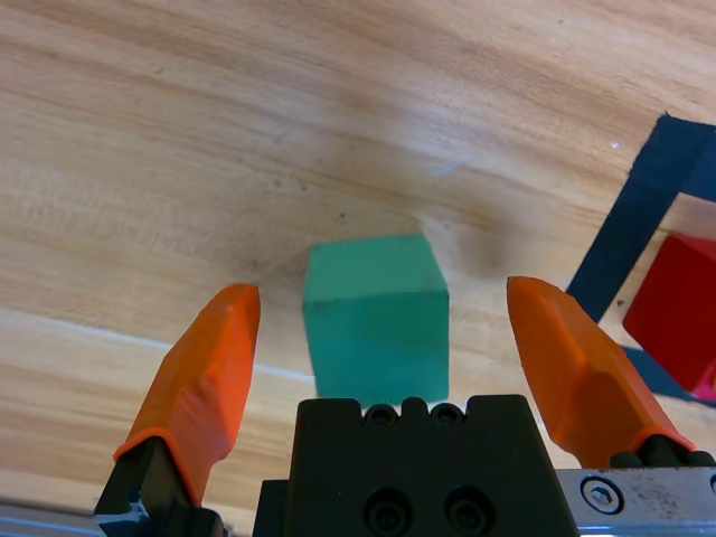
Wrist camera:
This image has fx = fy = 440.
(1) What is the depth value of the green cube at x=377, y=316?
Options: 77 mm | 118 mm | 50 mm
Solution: 118 mm
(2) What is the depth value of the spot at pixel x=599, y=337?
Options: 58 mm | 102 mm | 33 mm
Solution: 102 mm
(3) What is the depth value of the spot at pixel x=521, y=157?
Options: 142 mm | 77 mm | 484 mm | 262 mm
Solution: 142 mm
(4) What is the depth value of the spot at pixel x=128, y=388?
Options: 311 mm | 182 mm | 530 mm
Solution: 182 mm
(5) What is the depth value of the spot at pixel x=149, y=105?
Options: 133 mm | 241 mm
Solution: 133 mm
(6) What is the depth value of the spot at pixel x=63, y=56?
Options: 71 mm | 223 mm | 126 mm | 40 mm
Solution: 126 mm
